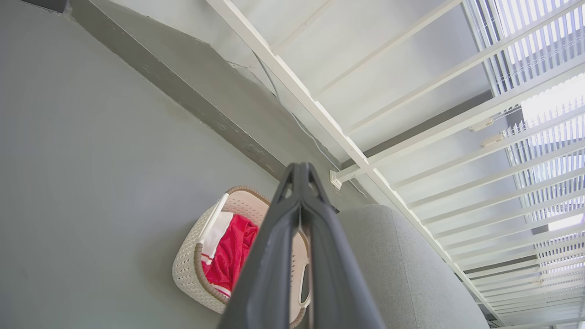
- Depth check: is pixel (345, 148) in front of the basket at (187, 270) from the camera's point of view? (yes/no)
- no
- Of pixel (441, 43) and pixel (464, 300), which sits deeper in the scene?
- pixel (441, 43)
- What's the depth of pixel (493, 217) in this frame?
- 112.7 cm, roughly.
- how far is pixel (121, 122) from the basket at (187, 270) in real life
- The distance is about 36.5 cm.
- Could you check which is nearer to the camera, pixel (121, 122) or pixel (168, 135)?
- Pixel (121, 122) is in front.
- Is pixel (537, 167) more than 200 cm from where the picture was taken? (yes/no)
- no
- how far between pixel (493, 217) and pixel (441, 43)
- About 94.1 cm, straight-line.
